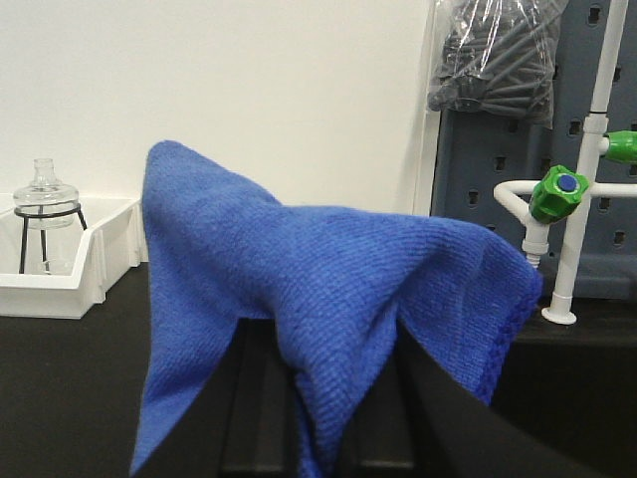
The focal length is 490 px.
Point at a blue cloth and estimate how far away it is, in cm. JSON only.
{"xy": [334, 273], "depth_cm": 9.7}
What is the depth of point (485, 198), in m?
0.79
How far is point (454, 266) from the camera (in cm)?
11.1
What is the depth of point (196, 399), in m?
0.08
